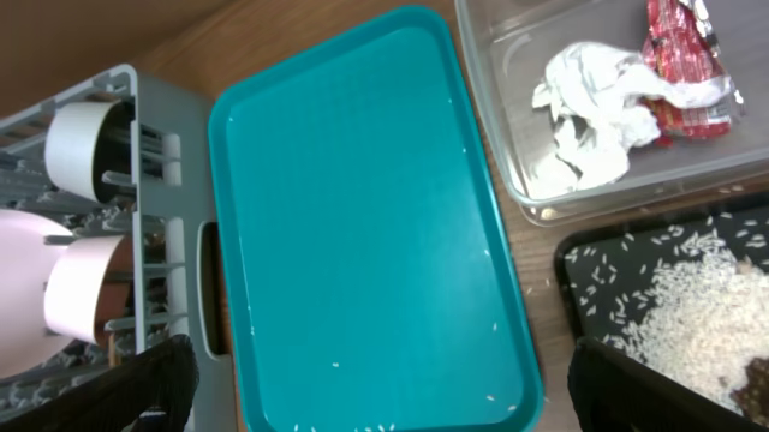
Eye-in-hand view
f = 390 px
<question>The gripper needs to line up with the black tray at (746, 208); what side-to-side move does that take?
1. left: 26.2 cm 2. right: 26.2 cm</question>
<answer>2. right: 26.2 cm</answer>
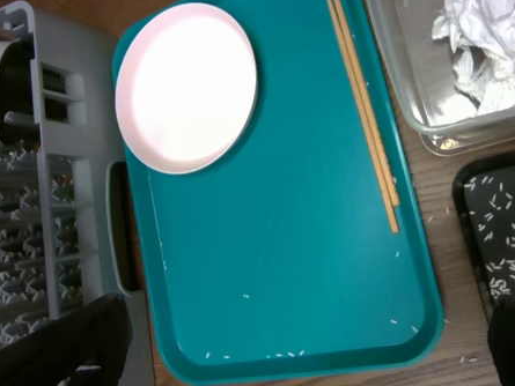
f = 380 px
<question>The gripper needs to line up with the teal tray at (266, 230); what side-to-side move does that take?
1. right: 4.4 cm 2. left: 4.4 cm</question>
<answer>2. left: 4.4 cm</answer>
